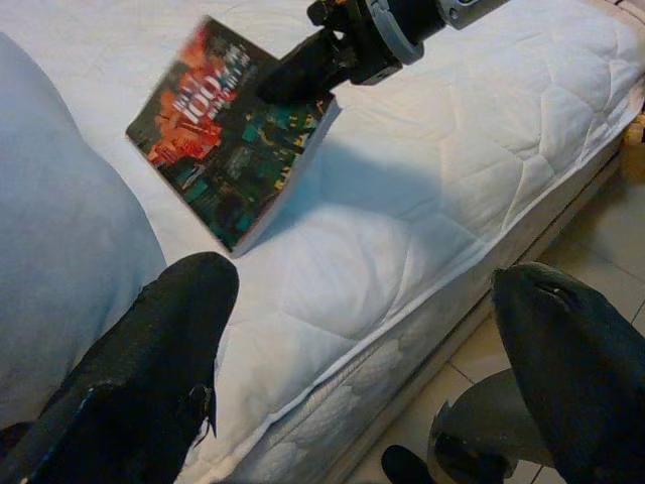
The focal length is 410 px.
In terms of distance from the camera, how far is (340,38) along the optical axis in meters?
0.266

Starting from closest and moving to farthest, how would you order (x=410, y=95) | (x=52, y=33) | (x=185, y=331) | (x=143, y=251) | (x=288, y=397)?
(x=185, y=331)
(x=143, y=251)
(x=288, y=397)
(x=410, y=95)
(x=52, y=33)

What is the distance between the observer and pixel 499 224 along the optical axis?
0.473 m

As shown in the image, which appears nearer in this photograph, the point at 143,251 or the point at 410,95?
the point at 143,251

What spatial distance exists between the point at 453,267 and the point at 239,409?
0.852 feet

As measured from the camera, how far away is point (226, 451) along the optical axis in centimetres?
28.1

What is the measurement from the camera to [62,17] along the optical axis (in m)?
0.606

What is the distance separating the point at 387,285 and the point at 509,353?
0.942ft

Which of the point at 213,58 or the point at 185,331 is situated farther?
the point at 213,58

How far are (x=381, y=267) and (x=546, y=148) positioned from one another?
31.7 cm

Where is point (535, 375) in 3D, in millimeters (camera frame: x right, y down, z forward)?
(41, 26, 82)

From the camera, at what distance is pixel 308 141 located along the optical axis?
30.7cm

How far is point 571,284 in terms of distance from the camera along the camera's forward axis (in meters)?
0.081

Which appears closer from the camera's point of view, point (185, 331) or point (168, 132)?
point (185, 331)

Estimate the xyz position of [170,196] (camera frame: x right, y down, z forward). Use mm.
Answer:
(-141, -43, 374)

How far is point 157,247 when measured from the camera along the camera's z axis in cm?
26.7

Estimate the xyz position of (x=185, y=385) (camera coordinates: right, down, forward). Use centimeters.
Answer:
(-2.5, 2.6, 7.5)

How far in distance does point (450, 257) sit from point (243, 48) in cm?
27.8

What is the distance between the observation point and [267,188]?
0.325 m

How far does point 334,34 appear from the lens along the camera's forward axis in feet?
0.871

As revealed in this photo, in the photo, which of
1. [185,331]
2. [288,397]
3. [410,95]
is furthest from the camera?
[410,95]

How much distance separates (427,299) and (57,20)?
0.652 metres

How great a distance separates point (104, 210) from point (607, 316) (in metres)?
0.233
